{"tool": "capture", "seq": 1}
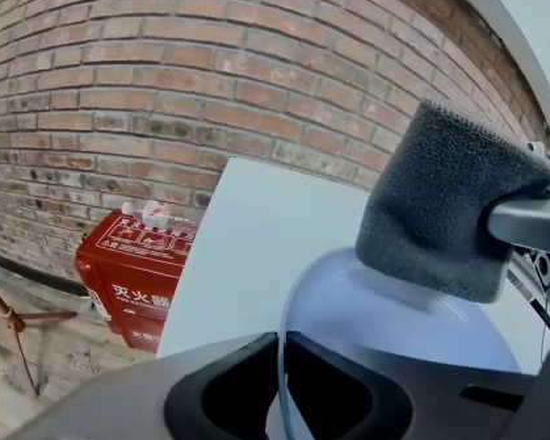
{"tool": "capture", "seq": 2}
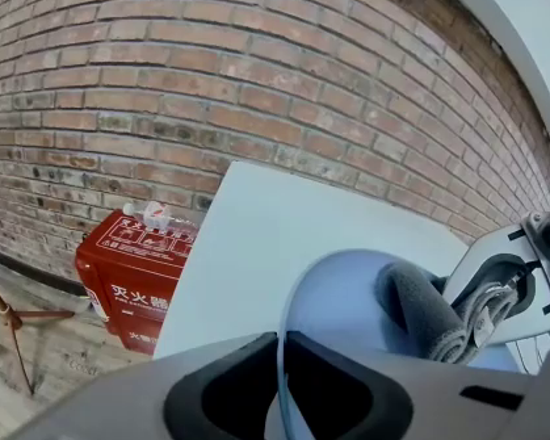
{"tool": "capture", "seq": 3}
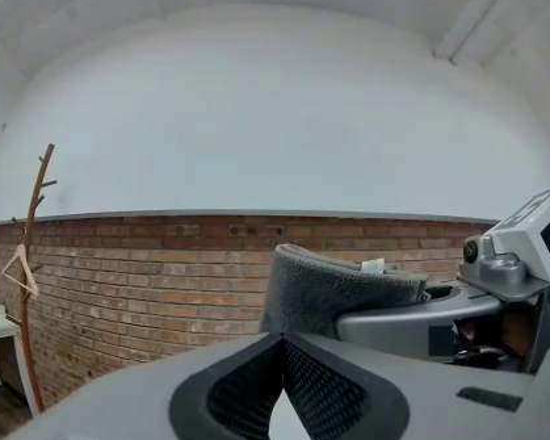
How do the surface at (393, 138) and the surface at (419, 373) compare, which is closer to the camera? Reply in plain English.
Of the surface at (393, 138) and the surface at (419, 373), the one in front from the camera's view is the surface at (419, 373).

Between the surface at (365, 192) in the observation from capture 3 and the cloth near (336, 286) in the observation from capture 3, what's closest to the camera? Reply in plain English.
In the comparison between the surface at (365, 192) in the observation from capture 3 and the cloth near (336, 286) in the observation from capture 3, the closer to the camera is the cloth near (336, 286) in the observation from capture 3.

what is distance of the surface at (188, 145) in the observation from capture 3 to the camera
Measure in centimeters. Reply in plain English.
In camera coordinates, the surface at (188, 145) in the observation from capture 3 has a depth of 77.5 centimetres.

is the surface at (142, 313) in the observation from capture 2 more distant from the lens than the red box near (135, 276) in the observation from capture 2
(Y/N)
Y

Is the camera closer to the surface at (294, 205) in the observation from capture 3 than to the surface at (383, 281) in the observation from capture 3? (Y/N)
N

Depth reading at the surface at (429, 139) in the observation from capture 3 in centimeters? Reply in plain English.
The scene depth at the surface at (429, 139) in the observation from capture 3 is 77.5 centimetres.

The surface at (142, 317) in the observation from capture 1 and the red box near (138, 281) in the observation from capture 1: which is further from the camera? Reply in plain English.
Looking at the surface at (142, 317) in the observation from capture 1 and the red box near (138, 281) in the observation from capture 1, the one further back is the surface at (142, 317) in the observation from capture 1.

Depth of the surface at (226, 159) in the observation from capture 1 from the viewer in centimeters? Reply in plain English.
The scene depth at the surface at (226, 159) in the observation from capture 1 is 49.7 centimetres.

